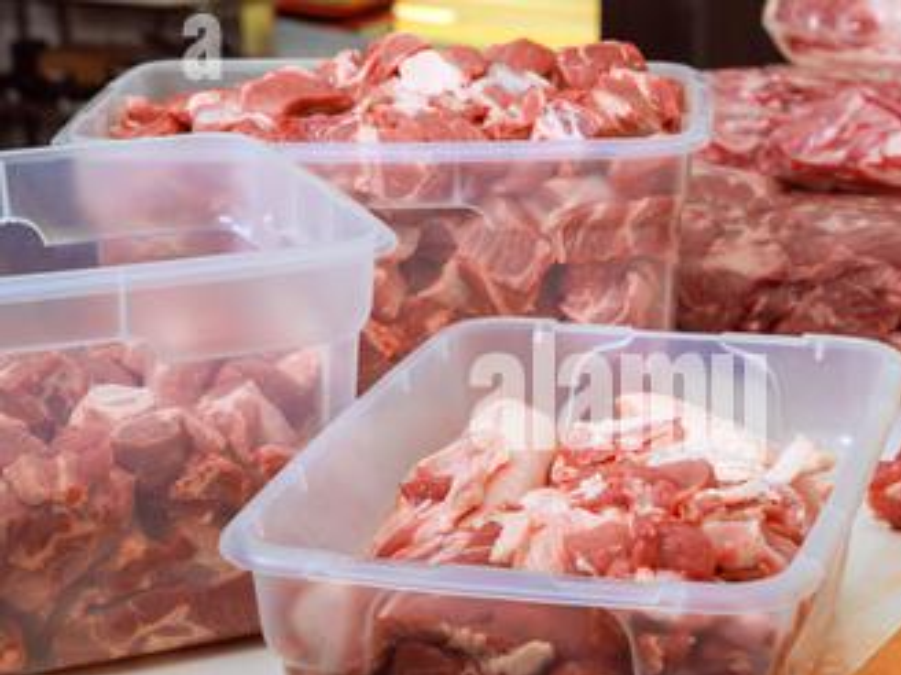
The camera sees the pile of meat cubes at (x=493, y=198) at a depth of 6.2 ft.
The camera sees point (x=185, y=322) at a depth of 5.3 ft.
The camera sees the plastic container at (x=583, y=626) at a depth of 4.7 ft.
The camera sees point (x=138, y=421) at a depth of 5.3 ft.
